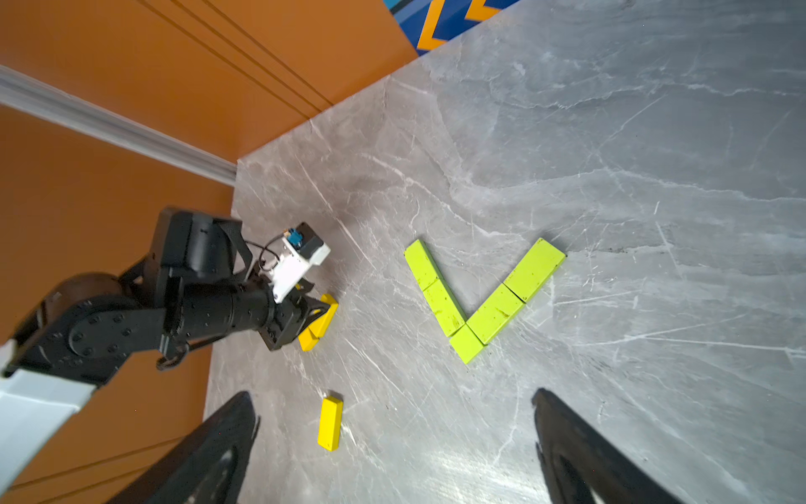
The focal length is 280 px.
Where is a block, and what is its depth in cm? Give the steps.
Position in the image: (544, 258)
Edge pixels: (514, 293), (553, 247)
Size in the image = √((553 − 514)² + (293 − 247)²) = 60 px
Actual size ≈ 6.0 cm
Distance = focal length × actual size / size in the image = 280 × 6.0 / 60 = 28.0 cm
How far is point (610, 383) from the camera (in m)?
0.26
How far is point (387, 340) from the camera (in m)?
0.41
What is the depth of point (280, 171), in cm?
65.7
